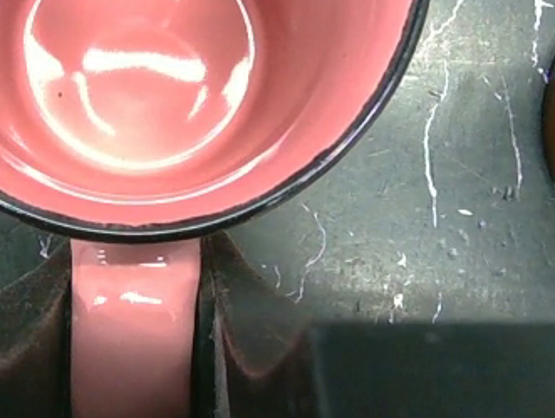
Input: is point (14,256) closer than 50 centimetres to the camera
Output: Yes.
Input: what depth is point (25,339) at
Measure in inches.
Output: 3.2 inches.
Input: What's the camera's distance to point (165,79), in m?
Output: 0.136 metres.
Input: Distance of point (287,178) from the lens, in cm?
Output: 9.3 centimetres.
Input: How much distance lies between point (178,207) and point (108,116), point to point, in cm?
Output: 4.5 centimetres.
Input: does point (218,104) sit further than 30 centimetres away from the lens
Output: No.
